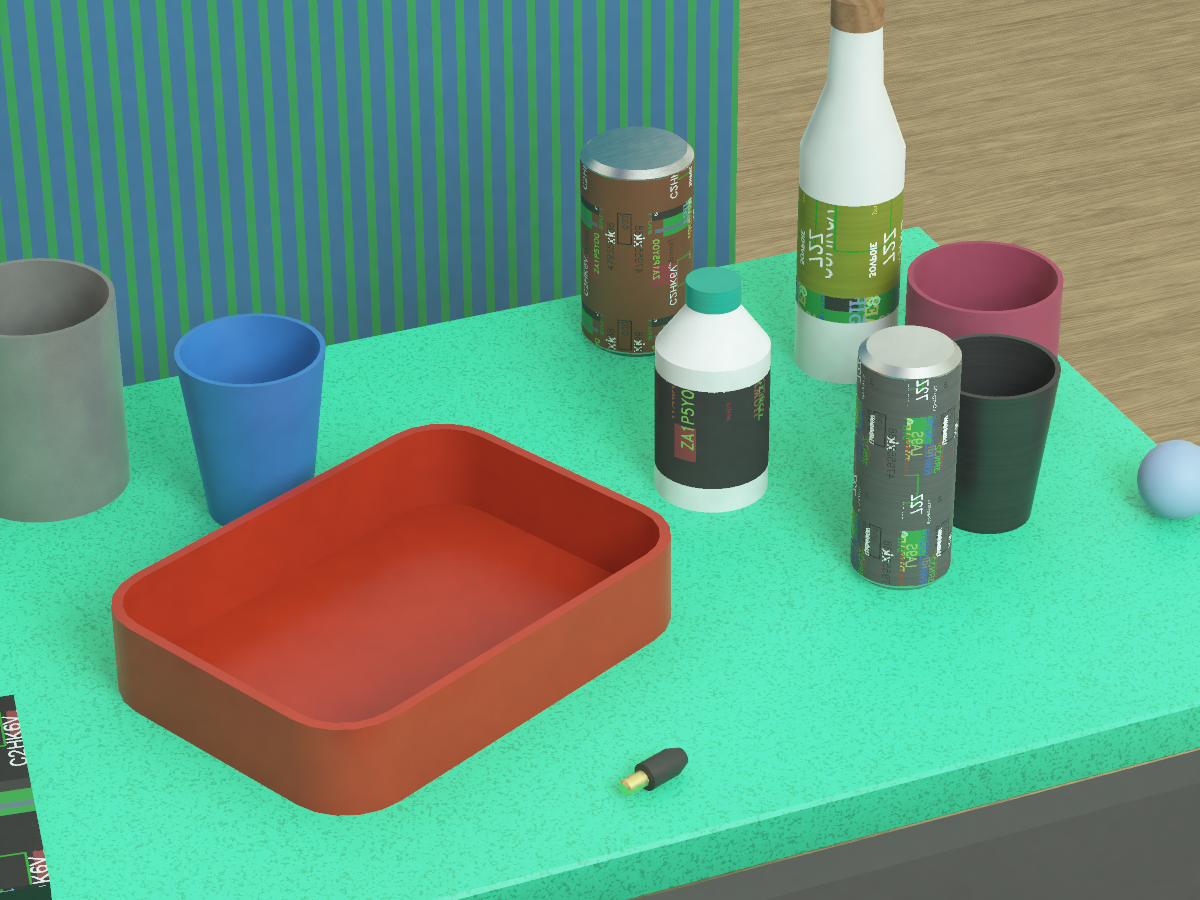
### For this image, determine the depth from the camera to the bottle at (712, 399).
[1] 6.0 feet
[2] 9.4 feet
1

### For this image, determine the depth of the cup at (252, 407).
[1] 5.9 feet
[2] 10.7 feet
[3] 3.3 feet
1

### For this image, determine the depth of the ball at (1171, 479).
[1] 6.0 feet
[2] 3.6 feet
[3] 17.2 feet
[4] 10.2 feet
1

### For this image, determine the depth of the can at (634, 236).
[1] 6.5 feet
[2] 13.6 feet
1

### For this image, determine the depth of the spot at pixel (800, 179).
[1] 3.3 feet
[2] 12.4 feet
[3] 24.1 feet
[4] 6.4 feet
4

